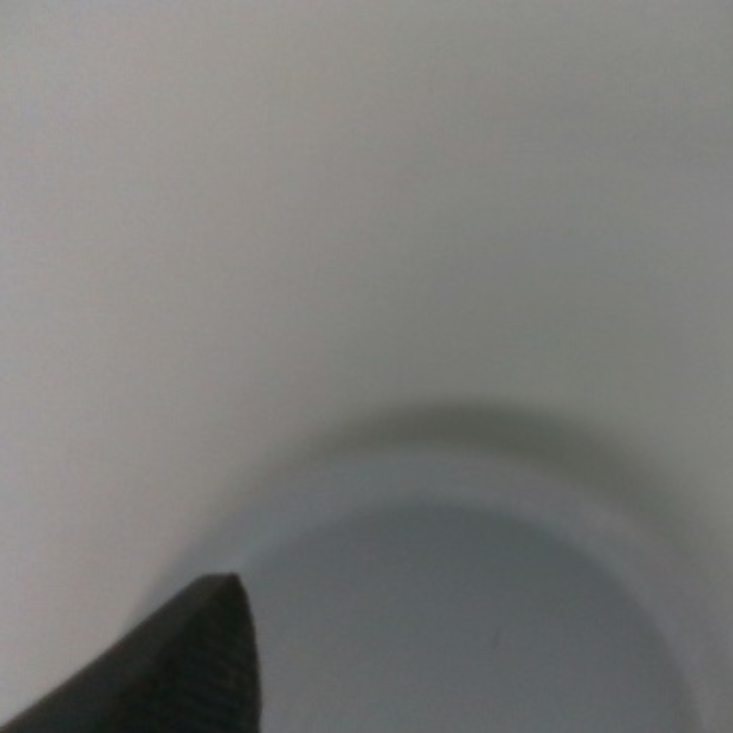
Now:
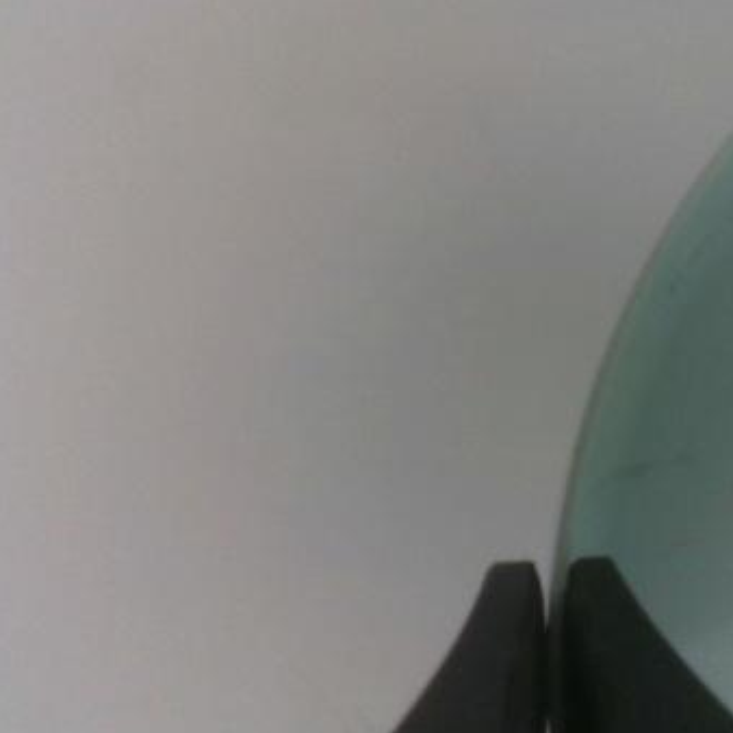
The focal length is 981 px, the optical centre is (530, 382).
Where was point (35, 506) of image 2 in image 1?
[649, 220]
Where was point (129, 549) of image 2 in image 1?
[720, 269]
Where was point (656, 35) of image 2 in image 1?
out of view
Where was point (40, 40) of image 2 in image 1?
out of view
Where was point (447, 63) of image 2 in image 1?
out of view
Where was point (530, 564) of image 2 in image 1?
on the gripper
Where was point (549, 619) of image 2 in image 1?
on the gripper
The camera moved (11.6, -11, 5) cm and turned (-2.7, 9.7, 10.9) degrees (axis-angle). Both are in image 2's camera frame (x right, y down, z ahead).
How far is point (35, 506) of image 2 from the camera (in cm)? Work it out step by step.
Same point in image 1: (649, 220)
Lens distortion: small
Without the rotation = (649, 220) rotated by (2.7, -9.7, -10.9) degrees = (446, 169)
Parallax in x = 446 − 35 = 411 px
Pixels from centre = 446 − 530 = -84 px
Depth = (focal length × move right − pixels from centre × move ahead) / parallax = (981 × 11.6 − (-84) × 5) / 411 = (11379.6 − (-420)) / 411 = 11799.6 / 411 = 28.7 cm
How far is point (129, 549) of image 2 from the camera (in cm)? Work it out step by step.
Same point in image 1: (720, 269)
Lens distortion: small
Without the rotation = (720, 269) rotated by (2.7, -9.7, -10.9) degrees = (525, 206)
Parallax in x = 525 − 129 = 396 px
Pixels from centre = 525 − 530 = -5 px
Depth = (focal length × move right − pixels from centre × move ahead) / parallax = (981 × 11.6 − (-5) × 5) / 396 = (11379.6 − (-25)) / 396 = 11404.6 / 396 = 28.8 cm
